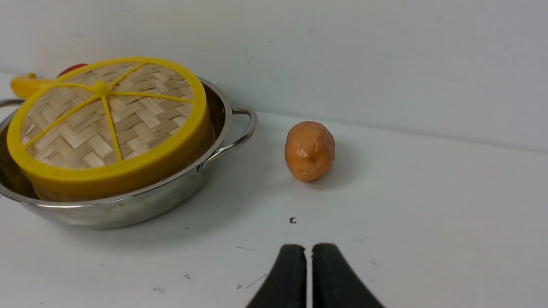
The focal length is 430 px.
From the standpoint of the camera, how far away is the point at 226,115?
527 millimetres

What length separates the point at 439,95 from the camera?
0.55 m

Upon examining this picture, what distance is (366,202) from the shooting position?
498 millimetres

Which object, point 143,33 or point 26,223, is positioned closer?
point 26,223

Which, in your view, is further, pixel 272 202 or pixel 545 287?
pixel 272 202

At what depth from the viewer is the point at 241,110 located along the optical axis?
0.53 metres

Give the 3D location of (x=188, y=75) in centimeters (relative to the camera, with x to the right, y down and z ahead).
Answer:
(-10.7, -9.8, 55.2)

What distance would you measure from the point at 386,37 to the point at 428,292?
0.30 metres

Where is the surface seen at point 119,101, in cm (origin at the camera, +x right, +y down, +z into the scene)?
(-17.3, -5.9, 50.0)

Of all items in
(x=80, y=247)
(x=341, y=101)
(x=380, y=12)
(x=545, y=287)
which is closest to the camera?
(x=545, y=287)

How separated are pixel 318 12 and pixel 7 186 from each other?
15.65 inches

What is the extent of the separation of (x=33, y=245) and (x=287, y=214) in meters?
0.27

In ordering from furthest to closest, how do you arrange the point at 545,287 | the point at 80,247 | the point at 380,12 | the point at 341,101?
the point at 341,101 > the point at 380,12 > the point at 80,247 > the point at 545,287

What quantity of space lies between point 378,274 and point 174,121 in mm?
270

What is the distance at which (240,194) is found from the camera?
20.54 inches

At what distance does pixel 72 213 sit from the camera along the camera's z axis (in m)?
0.43

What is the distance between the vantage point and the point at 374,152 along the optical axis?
57.1cm

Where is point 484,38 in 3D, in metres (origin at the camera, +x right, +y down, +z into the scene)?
(0.239, -0.132, 0.490)

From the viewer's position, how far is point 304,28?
560 mm

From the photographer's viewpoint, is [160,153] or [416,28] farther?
[416,28]

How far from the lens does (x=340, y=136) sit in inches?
23.75

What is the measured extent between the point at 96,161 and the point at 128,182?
0.04 metres

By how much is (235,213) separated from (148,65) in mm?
224
